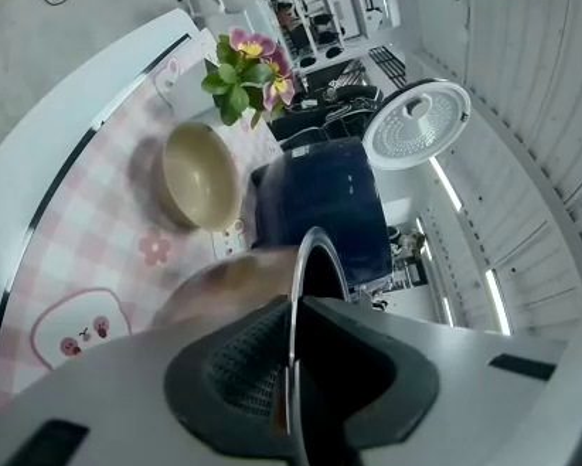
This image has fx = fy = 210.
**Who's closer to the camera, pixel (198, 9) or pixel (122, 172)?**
It's pixel (122, 172).

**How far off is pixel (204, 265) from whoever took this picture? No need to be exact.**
That's 25cm.

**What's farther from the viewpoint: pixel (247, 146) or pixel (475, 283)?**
Pixel (475, 283), by depth.

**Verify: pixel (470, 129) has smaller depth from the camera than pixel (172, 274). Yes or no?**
no

